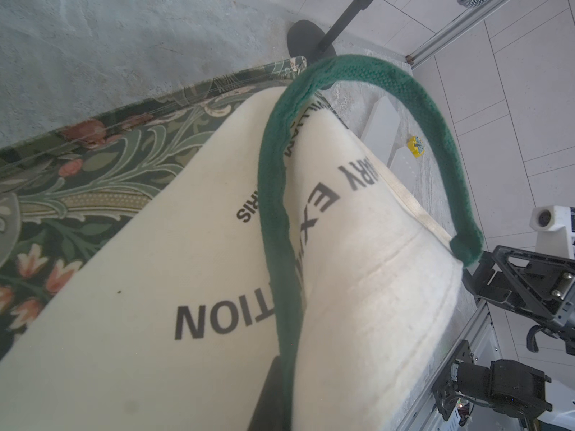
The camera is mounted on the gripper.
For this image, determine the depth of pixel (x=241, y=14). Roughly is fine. ~38 cm.
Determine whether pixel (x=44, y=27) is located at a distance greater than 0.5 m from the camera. No.
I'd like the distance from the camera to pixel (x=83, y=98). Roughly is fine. ~24 cm.
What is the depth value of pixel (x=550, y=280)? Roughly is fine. ~26 cm.
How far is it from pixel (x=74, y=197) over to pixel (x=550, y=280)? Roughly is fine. ~45 cm.
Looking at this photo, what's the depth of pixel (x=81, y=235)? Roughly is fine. ~14 cm.
